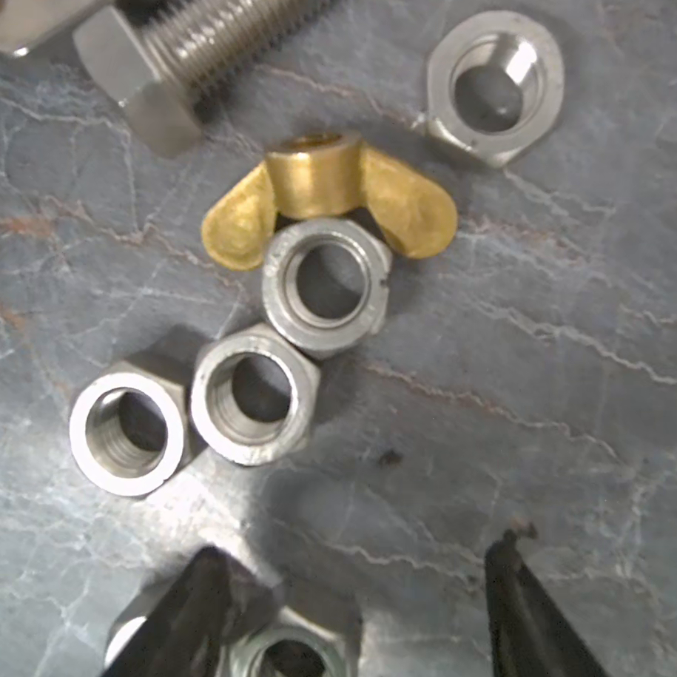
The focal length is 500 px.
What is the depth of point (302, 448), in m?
0.107
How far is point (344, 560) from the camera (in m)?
0.107
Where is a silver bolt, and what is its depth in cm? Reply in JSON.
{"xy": [156, 66], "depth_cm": 8.4}
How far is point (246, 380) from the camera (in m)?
0.108
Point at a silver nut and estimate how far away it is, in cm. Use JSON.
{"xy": [496, 64], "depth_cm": 9.7}
